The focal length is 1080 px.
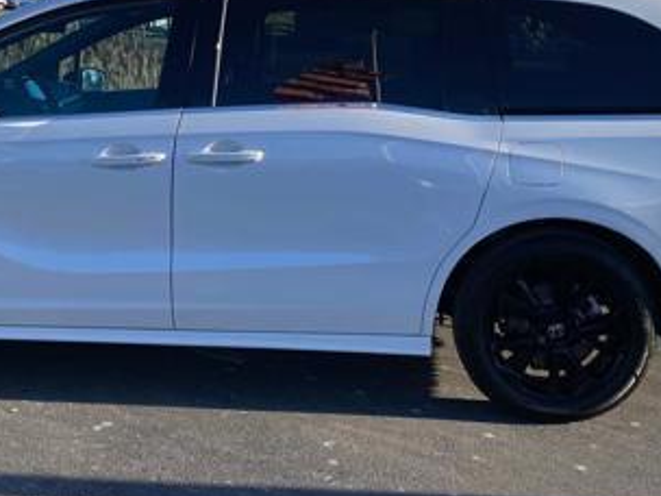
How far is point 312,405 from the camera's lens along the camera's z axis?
15.6 ft

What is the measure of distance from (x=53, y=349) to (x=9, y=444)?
3.78 feet

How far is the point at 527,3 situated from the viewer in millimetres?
4471

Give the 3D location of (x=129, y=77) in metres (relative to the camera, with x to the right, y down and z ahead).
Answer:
(-0.87, -0.74, 4.60)

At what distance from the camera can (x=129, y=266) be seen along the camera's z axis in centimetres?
448

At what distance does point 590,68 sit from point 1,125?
96.6 inches

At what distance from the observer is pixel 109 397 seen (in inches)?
187

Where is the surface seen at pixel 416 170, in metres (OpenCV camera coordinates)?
(0.34, -0.31, 4.33)

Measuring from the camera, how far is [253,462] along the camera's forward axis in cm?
418

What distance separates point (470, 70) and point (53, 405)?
2253mm

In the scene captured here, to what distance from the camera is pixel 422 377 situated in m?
5.13

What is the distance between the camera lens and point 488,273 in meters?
4.44

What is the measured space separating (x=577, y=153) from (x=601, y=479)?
4.06 ft

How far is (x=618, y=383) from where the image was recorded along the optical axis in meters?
4.57

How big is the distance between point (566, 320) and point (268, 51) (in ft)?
5.42

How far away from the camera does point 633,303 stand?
14.6 feet

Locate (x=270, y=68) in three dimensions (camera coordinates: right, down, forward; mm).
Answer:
(-250, -750, 4472)

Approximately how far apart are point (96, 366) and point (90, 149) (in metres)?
1.20
